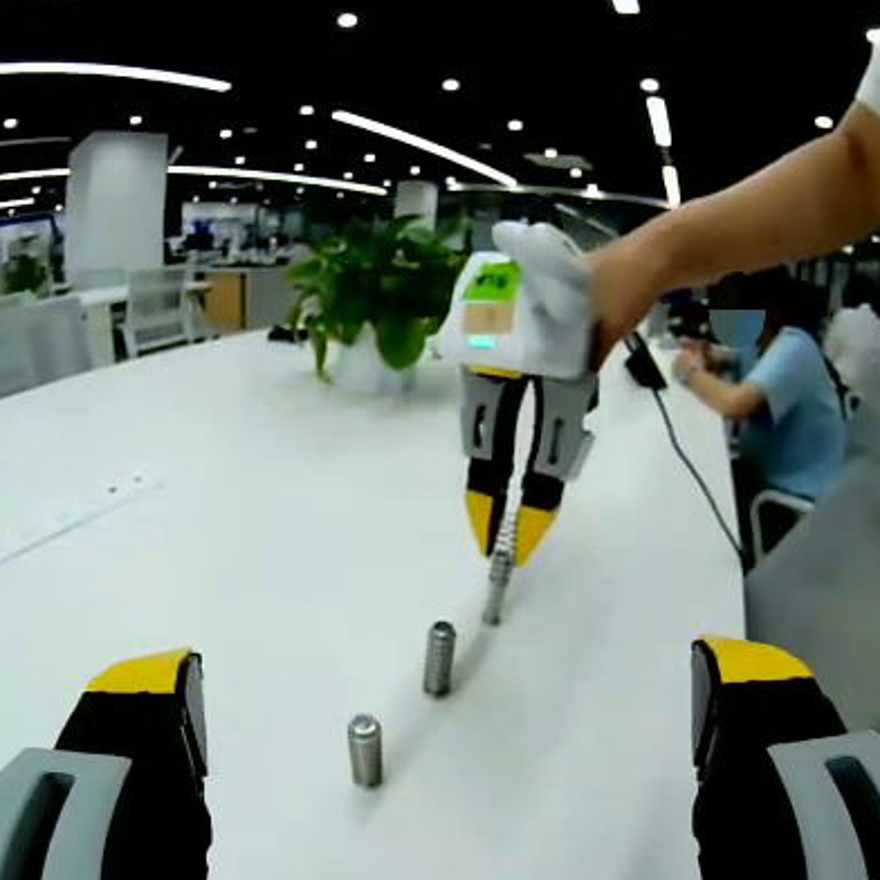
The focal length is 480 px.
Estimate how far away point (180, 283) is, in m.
2.661
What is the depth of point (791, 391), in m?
0.831
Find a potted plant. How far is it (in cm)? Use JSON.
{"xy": [371, 290], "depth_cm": 69.0}
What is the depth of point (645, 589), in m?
0.367
